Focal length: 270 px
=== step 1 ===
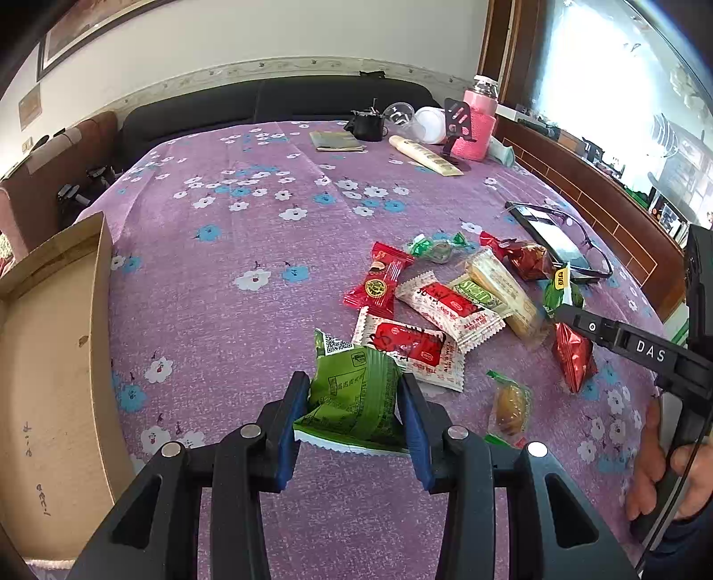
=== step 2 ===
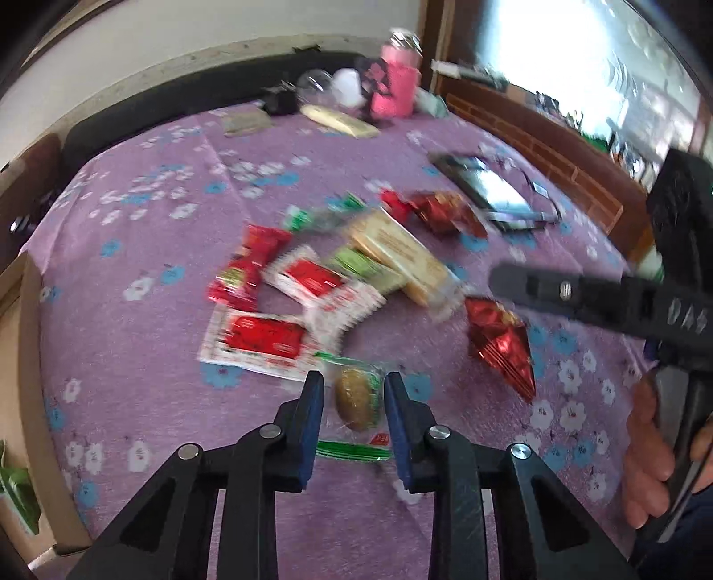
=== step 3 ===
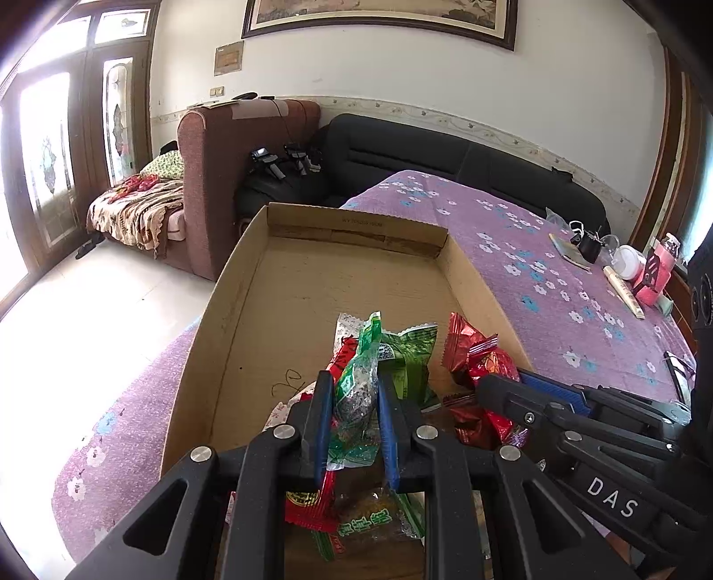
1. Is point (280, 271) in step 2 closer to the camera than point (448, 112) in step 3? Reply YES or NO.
YES
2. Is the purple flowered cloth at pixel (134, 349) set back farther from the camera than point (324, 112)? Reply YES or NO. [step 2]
NO
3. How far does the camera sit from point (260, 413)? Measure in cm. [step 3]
14.1
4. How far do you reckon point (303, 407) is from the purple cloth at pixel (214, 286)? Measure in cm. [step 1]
13.3
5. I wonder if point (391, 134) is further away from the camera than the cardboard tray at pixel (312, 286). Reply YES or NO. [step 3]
YES
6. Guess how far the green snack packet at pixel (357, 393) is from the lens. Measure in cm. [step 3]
10.8
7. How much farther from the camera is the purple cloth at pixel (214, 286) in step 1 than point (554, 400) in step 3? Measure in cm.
9.6
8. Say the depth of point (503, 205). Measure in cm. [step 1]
33.1
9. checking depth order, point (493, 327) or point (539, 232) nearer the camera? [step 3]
point (493, 327)
